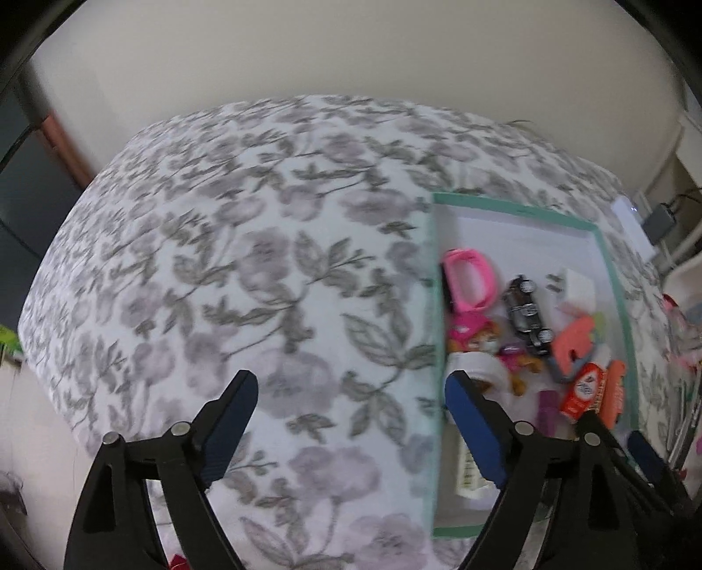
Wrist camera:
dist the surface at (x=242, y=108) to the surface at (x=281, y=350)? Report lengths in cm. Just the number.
54.2
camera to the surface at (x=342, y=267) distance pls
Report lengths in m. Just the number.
0.252
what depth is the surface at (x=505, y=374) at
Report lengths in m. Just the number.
0.158
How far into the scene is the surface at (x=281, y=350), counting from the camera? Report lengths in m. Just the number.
0.223
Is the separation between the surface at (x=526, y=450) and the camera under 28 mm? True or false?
False
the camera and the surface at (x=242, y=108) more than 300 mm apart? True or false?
True
